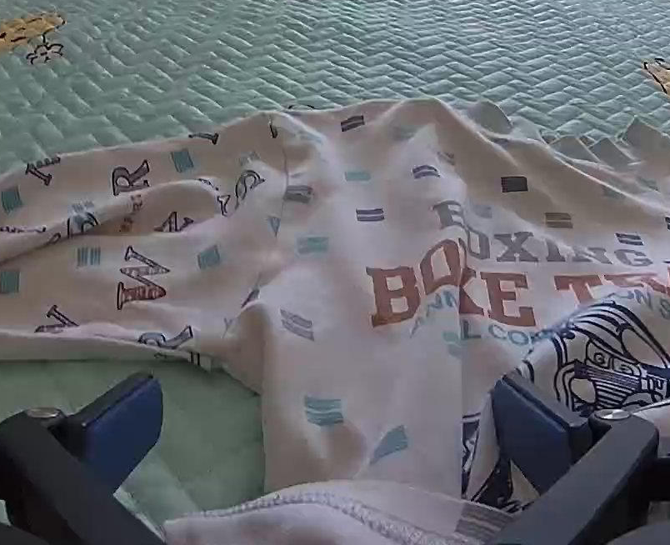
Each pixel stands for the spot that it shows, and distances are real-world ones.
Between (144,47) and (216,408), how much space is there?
1.129 ft

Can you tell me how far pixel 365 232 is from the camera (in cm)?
26.6

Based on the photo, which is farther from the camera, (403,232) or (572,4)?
(572,4)

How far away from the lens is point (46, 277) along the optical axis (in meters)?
0.234

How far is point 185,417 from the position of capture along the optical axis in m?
0.197

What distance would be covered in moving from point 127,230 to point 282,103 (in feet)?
0.511

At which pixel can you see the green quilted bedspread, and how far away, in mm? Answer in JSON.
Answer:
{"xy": [322, 26], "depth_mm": 490}

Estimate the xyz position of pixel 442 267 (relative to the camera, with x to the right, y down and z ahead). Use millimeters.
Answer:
(40, -2, 230)

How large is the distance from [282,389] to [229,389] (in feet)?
0.102

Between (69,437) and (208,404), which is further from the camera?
(208,404)

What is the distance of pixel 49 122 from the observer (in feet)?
1.152

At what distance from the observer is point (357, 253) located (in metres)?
0.253

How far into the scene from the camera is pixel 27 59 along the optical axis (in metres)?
0.425

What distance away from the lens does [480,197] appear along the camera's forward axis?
29.9 cm

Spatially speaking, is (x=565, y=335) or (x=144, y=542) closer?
(x=144, y=542)

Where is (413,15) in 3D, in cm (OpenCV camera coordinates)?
(7.4, -23.8, 54.3)

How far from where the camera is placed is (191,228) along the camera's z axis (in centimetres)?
26.8

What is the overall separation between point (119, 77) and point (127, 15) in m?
0.137

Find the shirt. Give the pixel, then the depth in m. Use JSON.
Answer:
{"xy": [363, 259], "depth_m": 0.249}
